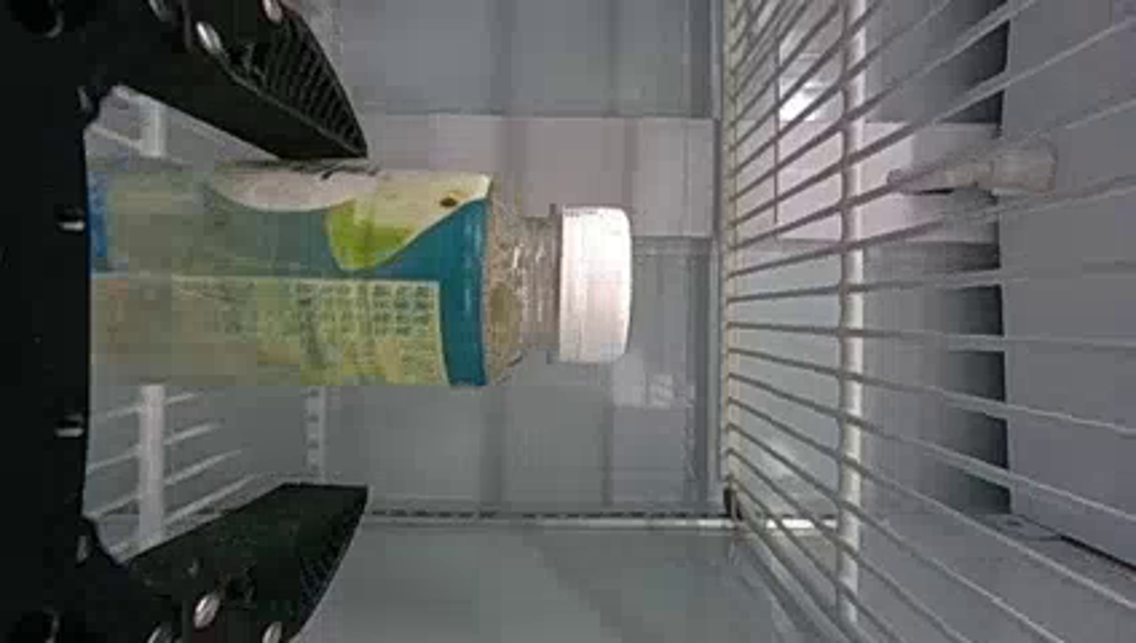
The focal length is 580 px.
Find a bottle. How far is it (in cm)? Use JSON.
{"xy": [293, 274], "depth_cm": 12.3}
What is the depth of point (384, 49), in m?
0.412
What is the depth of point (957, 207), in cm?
40.3
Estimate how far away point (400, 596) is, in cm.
27.9
